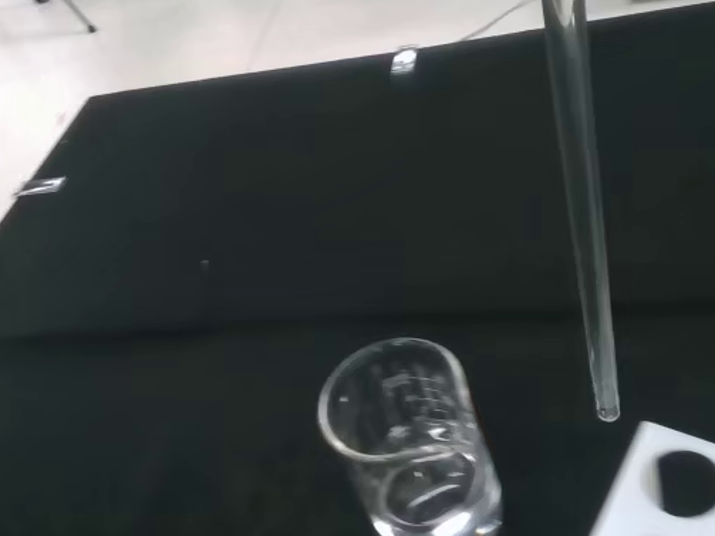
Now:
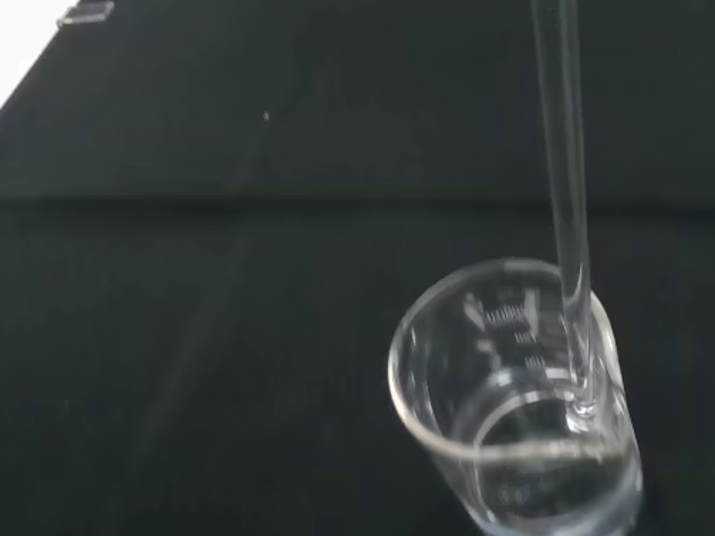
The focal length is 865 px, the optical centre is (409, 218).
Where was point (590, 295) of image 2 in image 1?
[451, 354]
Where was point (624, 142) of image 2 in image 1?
[481, 269]
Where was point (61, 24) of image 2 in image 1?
[18, 196]
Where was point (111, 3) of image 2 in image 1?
[64, 178]
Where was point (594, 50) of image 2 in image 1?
[458, 204]
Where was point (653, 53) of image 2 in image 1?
[499, 205]
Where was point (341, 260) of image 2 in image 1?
[272, 367]
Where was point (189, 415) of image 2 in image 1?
[154, 493]
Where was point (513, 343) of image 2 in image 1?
[404, 399]
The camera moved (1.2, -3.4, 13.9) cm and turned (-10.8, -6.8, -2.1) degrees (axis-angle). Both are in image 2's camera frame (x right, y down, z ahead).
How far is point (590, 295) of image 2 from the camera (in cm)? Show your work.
Same point in image 1: (451, 354)
Lens distortion: small
Without the rotation = (451, 354) rotated by (10.8, 6.8, 2.1) degrees = (552, 194)
Parallax in y = 194 − 295 = -101 px
Pixels from centre = 194 − 218 = -24 px
Depth = (focal length × move down − pixels from centre × move ahead) ÷ parallax = (865 × (-3.4) − (-24) × 13.9) ÷ (-101) = (-2941 − (-333.6)) ÷ (-101) = -2607.4 ÷ (-101) = 25.8 cm
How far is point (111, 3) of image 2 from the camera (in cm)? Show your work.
Same point in image 1: (64, 178)
Lens distortion: small
Without the rotation = (64, 178) rotated by (10.8, 6.8, 2.1) degrees = (175, 5)
Parallax in x = 175 − 111 = 64 px
Pixels from centre = 175 − 409 = -234 px
Depth = (focal length × move right − pixels from centre × move ahead) ÷ parallax = (865 × 1.2 − (-234) × 13.9) ÷ 64 = (1038 − (-3252.6)) ÷ 64 = 4290.6 ÷ 64 = 67.0 cm
